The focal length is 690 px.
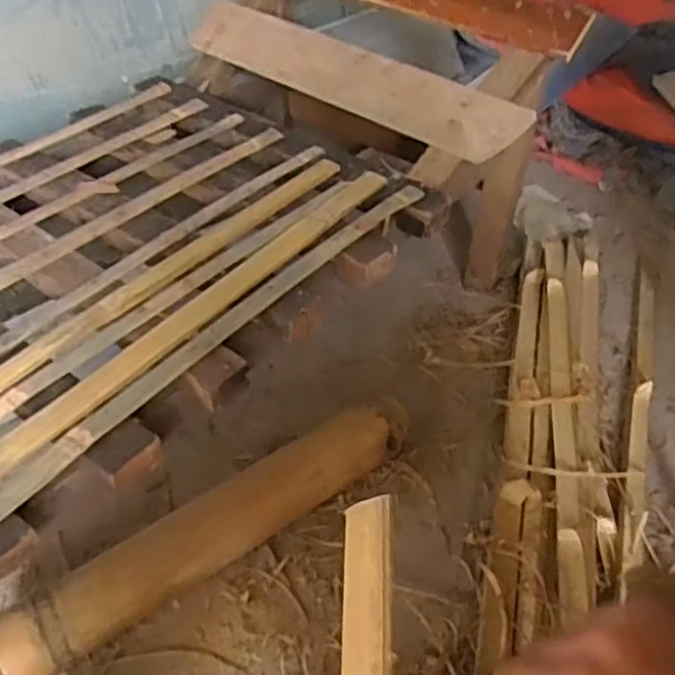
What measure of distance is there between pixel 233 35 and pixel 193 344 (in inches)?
27.71

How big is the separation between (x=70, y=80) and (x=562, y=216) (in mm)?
1058

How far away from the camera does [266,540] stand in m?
0.926

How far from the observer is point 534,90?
3.526ft

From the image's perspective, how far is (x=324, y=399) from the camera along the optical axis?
1.157 meters

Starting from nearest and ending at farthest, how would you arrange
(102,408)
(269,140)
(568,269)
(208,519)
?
(102,408), (208,519), (269,140), (568,269)

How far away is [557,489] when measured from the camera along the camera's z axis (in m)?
0.960

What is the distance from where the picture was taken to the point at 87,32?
1.356 metres

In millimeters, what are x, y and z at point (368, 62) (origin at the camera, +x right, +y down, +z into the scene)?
(50, -435, 1098)

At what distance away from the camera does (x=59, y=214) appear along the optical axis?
960mm

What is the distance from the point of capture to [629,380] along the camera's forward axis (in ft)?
3.808

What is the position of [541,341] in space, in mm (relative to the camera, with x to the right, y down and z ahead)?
(354, 7, 1188)

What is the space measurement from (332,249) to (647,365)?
644mm

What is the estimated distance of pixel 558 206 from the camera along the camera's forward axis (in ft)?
5.101

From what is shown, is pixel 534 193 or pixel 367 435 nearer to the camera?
pixel 367 435

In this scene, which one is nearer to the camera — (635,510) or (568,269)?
(635,510)

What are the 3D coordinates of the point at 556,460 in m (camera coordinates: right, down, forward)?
(0.321, 0.181, 0.998)

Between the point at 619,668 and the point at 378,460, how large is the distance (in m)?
0.669

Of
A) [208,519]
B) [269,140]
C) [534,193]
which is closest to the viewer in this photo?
[208,519]

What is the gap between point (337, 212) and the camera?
918 mm

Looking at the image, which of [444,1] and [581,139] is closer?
[444,1]

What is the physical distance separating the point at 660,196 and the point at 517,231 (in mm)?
378

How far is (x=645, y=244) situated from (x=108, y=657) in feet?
4.099
